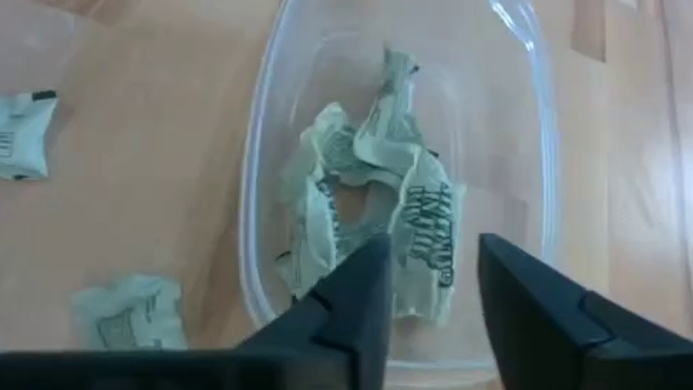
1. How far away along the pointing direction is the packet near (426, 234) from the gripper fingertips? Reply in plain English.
The along-axis distance from the fingertips to the packet near (426, 234) works out to 39 millimeters.
